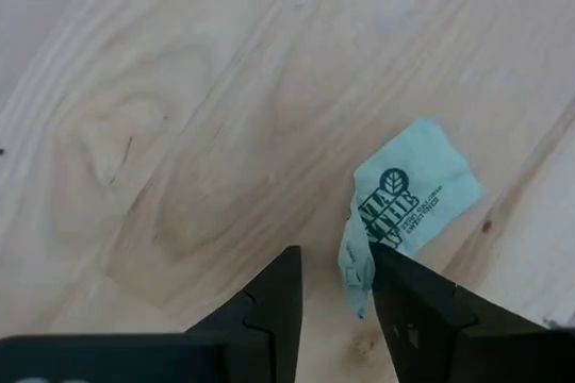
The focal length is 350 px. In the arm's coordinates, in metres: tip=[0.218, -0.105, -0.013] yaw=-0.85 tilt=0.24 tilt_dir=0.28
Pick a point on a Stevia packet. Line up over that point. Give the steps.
Stevia packet: at (404, 207)
Going straight down, the gripper lands at: (333, 255)
Error right in the picture ≈ 0.021 m
Error up in the picture ≈ 0.015 m
Picture right, in the arm's axes = (cos(yaw), sin(yaw)) = (cos(-0.85), sin(-0.85)) = (0.660, -0.751)
Picture up, in the arm's axes = (-sin(yaw), cos(yaw)) = (0.751, 0.660)
Move = error right · picture right + error up · picture up = 0.021 · (0.660, -0.751) + 0.015 · (0.751, 0.660) = (0.025, -0.006) m
Target = tip + move = (0.218, -0.105) + (0.025, -0.006) = (0.243, -0.111) m
Distance to move = √(0.025² + (-0.006)²) = 0.026 m
Lined up before the move (within 0.02 m)? 0.026 ≥ 0.02, so no
